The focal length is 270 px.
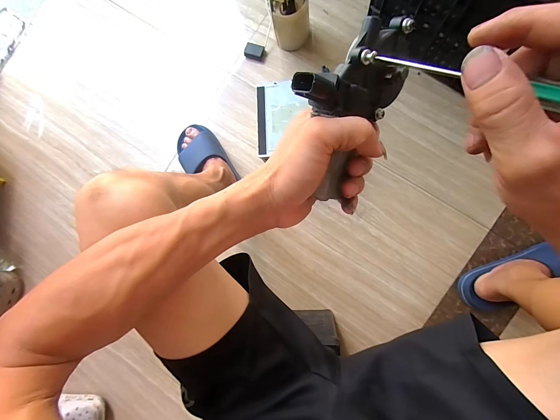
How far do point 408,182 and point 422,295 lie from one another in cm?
28.5

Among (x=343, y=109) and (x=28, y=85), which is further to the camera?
(x=28, y=85)

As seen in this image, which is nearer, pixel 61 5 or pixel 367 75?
pixel 367 75

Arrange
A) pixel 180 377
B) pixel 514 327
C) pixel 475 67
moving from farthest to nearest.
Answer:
1. pixel 514 327
2. pixel 180 377
3. pixel 475 67

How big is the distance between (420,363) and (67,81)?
3.619 ft

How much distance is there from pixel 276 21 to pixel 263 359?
27.56 inches

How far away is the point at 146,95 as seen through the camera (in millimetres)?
783

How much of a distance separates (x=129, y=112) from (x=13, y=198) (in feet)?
1.55

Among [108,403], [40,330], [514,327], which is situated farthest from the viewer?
[108,403]

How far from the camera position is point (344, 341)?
0.69 m

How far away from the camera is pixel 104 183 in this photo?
0.874 ft

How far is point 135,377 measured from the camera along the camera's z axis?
76.1cm

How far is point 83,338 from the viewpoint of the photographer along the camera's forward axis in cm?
21.5

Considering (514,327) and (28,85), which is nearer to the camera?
(514,327)

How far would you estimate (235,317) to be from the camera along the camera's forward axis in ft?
1.13

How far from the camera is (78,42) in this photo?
0.79m

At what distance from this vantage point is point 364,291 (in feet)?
2.27

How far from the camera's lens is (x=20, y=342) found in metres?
0.19

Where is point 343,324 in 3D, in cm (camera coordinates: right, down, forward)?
(16.5, 29.7, 69.3)

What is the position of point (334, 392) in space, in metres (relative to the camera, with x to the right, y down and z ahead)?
(0.075, 0.250, 0.368)

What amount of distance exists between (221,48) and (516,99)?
0.78 m

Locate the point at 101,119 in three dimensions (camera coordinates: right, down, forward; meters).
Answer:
(-0.529, -0.268, 0.797)

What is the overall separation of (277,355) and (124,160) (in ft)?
2.34
